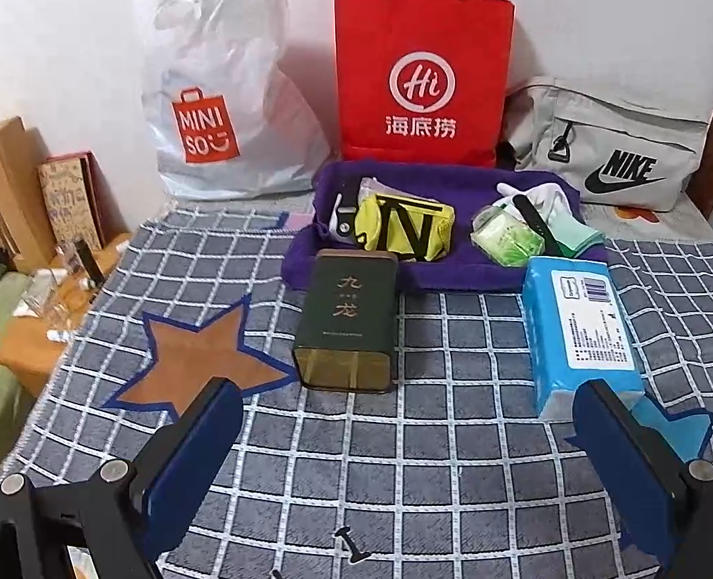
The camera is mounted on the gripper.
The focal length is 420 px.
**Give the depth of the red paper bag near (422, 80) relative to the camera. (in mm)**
Approx. 486 mm.

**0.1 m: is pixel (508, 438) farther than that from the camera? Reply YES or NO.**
YES.

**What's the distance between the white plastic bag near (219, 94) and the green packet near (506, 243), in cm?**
Approx. 37.9 cm.

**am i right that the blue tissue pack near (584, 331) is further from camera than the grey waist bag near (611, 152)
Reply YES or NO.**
NO.

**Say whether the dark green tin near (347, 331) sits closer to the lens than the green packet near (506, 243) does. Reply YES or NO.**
YES.

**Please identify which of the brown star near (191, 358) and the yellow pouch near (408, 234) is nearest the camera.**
The brown star.

